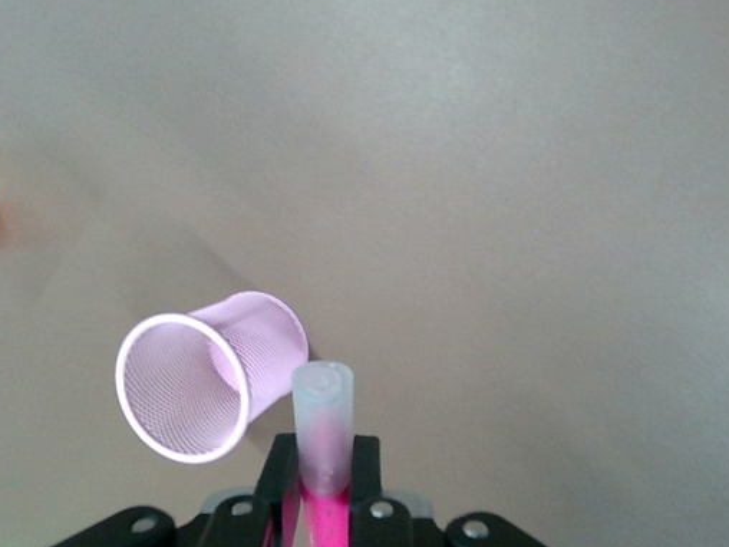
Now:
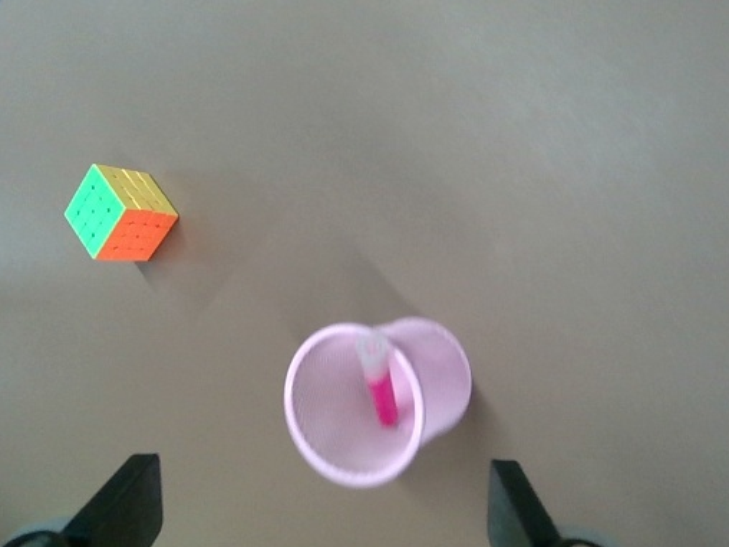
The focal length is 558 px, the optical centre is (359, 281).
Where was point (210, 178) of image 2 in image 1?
[23, 158]
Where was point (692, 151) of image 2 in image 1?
[483, 120]
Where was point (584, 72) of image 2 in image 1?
[385, 42]
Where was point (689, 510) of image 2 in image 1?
[498, 440]
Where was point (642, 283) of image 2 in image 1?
[449, 245]
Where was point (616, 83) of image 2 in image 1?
[414, 54]
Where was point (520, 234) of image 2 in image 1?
[339, 204]
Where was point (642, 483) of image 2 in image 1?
[460, 422]
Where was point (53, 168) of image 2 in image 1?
out of view
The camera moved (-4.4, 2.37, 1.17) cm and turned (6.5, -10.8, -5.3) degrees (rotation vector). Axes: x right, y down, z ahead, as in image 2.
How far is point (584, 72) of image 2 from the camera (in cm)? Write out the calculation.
Same point in image 1: (385, 42)
Lens distortion: small
Corrected for the turn = (385, 42) rotated by (-6.5, 10.8, 5.3) degrees = (508, 116)
Disparity in x = 508 − 584 = -76 px
Pixels from centre = 508 − 359 = 149 px
Depth = (focal length × move right − pixels from centre × move ahead) ÷ disparity = (558 × (-4.4) − 149 × 1.17) ÷ (-76) = (-2455.2 − 174.33) ÷ (-76) = -2629.53 ÷ (-76) = 34.6 cm
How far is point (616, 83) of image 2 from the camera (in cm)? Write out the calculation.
Same point in image 1: (414, 54)
Lens distortion: small
Corrected for the turn = (414, 54) rotated by (-6.5, 10.8, 5.3) degrees = (537, 128)
Disparity in x = 537 − 616 = -79 px
Pixels from centre = 537 − 359 = 178 px
Depth = (focal length × move right − pixels from centre × move ahead) ÷ disparity = (558 × (-4.4) − 178 × 1.17) ÷ (-79) = (-2455.2 − 208.26) ÷ (-79) = -2663.46 ÷ (-79) = 33.7 cm
